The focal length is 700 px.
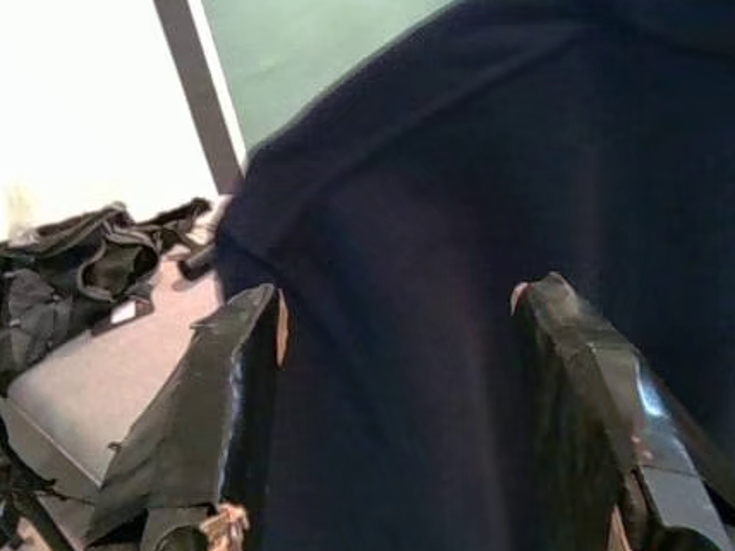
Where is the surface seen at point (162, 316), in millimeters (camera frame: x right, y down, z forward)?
(-276, 55, 915)

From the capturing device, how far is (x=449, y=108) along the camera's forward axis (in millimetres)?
170

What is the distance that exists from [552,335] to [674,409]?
1.8cm

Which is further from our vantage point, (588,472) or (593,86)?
(593,86)

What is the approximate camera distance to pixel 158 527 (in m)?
0.064

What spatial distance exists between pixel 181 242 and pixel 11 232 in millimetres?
250

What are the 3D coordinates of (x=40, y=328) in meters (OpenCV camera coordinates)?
(-0.447, 0.073, 0.919)

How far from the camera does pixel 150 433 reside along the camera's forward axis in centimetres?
7.6

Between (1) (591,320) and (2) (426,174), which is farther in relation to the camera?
(2) (426,174)

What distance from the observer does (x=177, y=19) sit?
109.5cm

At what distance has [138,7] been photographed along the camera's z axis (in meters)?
1.046

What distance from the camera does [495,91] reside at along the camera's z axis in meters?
0.168

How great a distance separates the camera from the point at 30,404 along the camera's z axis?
33.29 inches

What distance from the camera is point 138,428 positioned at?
7.9 cm

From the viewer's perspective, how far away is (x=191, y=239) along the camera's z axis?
104.4 centimetres

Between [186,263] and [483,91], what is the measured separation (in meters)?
0.863

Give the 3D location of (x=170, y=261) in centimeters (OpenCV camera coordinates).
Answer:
(-29.8, -2.1, 102.6)

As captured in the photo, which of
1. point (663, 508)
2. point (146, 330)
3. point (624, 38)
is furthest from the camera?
point (146, 330)

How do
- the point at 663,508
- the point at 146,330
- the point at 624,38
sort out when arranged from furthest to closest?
the point at 146,330, the point at 624,38, the point at 663,508

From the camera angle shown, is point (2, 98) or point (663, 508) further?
point (2, 98)

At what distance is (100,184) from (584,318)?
1095 millimetres

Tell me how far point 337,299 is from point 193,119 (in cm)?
106.3

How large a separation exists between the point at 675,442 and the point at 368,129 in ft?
0.387
